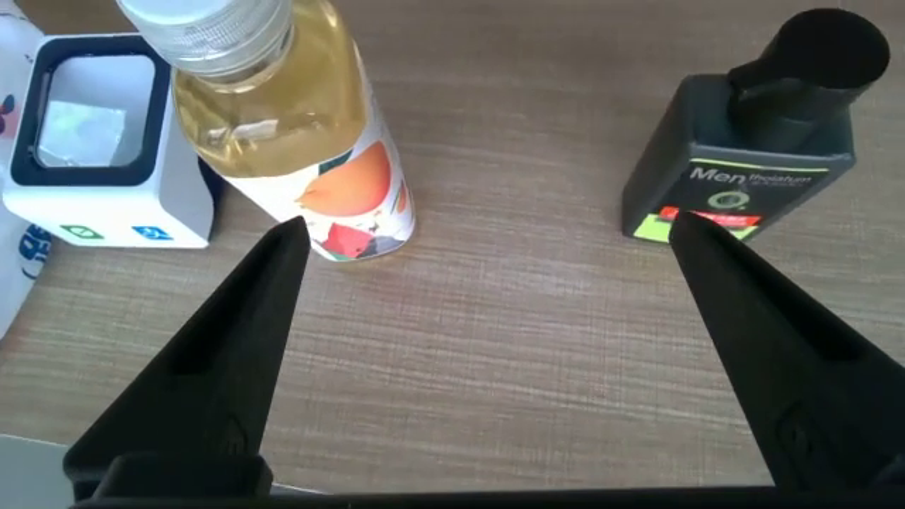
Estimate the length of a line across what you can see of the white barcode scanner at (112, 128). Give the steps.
Physical size: about 12.3 cm
Endpoints: (112, 34), (112, 246)
Size in the image = 246 - 34 = 212 px
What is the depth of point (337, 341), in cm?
25.1
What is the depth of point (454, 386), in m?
0.237
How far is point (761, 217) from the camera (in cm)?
20.9
